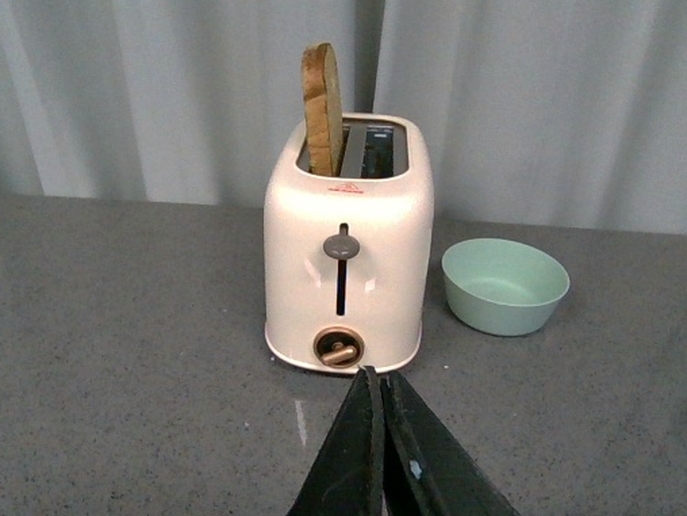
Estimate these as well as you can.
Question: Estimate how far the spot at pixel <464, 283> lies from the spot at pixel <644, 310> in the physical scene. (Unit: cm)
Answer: 18.3 centimeters

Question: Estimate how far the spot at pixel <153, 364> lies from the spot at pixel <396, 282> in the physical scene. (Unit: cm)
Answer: 22.2 centimeters

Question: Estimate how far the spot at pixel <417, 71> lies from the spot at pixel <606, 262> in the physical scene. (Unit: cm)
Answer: 31.5 centimeters

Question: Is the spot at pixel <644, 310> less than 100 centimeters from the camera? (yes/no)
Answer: Yes

